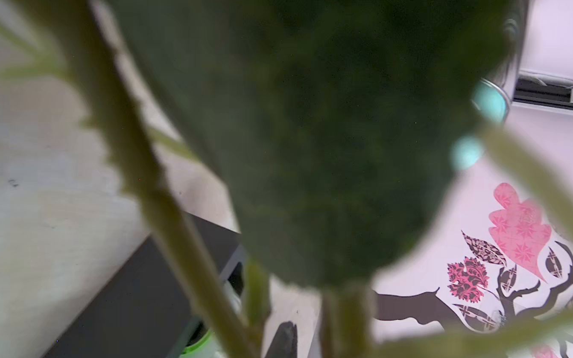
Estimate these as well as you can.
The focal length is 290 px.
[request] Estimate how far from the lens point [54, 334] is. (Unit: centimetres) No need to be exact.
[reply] Close to 15 centimetres.
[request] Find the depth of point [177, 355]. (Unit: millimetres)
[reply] Depth: 142 millimetres.
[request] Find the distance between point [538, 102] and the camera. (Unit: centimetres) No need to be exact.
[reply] 56 centimetres from the camera.
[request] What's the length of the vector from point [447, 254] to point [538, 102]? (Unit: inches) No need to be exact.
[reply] Just about 14 inches.
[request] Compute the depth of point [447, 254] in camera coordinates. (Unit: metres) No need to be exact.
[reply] I'd estimate 0.60 metres.
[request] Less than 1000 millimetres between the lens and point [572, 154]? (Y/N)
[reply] Y.
